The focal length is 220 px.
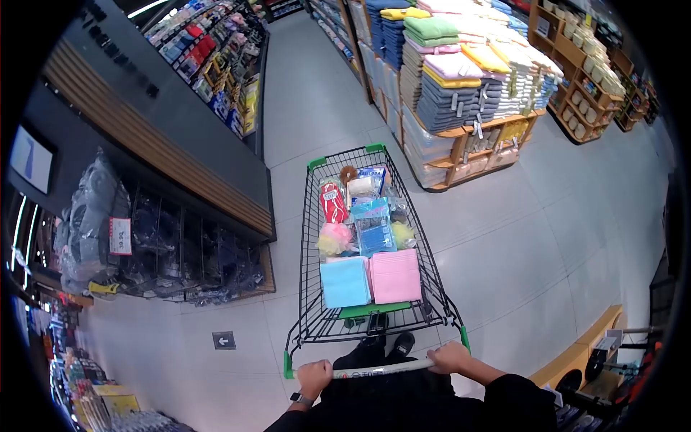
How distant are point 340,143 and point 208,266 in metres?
1.525

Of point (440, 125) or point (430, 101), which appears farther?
point (440, 125)

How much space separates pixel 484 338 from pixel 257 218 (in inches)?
69.73

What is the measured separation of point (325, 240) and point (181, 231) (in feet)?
2.402

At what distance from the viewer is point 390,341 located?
122.7 cm

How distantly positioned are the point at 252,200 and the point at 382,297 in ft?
4.080

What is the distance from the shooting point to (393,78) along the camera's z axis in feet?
3.524

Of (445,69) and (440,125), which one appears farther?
(440,125)

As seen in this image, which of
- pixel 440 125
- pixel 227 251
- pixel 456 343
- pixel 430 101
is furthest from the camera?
pixel 227 251

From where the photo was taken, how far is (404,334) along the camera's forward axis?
126.6 centimetres

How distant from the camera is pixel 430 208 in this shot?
1498 mm

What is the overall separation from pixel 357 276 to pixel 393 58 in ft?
3.654

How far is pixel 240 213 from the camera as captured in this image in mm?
1334

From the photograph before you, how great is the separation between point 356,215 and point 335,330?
662 millimetres

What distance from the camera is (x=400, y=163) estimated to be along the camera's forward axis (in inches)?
66.58

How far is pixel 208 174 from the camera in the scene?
114.5 cm

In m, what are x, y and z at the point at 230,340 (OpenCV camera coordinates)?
(-1.038, 1.071, 1.649)

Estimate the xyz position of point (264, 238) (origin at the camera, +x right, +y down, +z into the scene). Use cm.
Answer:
(-60.7, 11.2, 162.6)

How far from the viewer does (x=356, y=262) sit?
820mm

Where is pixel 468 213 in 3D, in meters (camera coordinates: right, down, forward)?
(0.930, -0.077, 1.464)

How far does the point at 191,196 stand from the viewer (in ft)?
3.149

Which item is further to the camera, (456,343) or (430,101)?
(430,101)

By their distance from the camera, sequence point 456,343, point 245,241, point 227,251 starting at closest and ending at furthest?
point 456,343 → point 227,251 → point 245,241
